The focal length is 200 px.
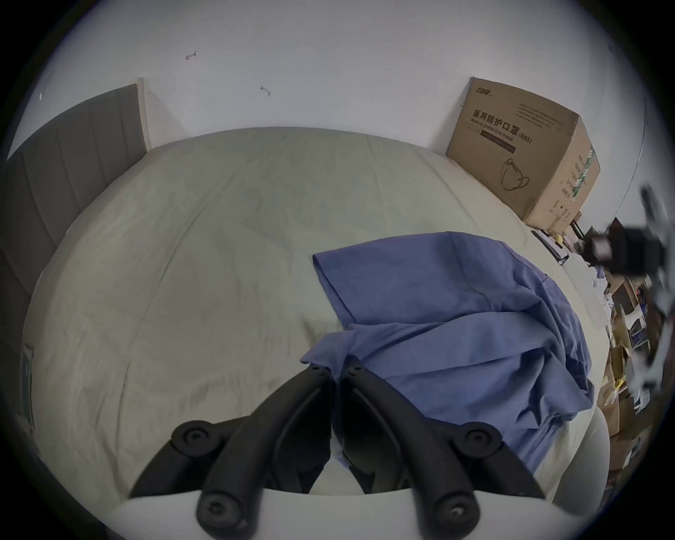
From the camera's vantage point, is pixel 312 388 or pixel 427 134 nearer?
pixel 312 388

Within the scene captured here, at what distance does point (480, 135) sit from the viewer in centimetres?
61.1

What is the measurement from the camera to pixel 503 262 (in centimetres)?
27.8

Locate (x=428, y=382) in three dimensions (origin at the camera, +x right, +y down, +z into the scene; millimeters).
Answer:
(78, 96, 144)

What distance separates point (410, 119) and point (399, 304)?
37.02 inches

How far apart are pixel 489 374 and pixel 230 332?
0.824 feet

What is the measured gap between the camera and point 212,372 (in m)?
0.126

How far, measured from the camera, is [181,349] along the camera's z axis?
0.130 m

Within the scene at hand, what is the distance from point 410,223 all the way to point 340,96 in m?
0.718

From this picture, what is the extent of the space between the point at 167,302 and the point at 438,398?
27.1cm

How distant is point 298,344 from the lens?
0.156m

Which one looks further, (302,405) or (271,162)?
(271,162)

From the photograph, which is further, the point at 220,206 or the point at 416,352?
the point at 220,206

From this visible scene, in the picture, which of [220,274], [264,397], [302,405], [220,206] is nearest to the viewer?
[302,405]

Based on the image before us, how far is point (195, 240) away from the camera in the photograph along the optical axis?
0.686 feet

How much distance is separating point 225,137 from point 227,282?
0.654 meters

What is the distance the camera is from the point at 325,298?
0.620 ft

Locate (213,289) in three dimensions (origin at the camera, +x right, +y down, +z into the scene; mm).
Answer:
(-124, 18, 174)

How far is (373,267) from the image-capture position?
0.714 feet

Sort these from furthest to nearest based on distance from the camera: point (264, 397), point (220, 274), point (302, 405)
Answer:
1. point (220, 274)
2. point (264, 397)
3. point (302, 405)

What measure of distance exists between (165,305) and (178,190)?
0.265 m

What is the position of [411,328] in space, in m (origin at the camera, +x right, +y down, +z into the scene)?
(0.067, 0.053, 0.171)

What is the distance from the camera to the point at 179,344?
13.3 cm
